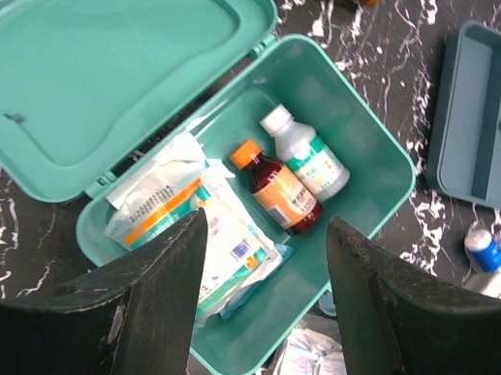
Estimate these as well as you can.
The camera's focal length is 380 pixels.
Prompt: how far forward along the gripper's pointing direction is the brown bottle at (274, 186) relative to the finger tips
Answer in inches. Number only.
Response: 5

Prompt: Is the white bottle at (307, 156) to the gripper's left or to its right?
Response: right

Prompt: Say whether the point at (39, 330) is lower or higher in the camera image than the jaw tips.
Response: lower

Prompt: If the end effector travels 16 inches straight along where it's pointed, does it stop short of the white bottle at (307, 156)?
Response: no

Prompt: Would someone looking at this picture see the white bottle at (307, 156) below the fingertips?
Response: no

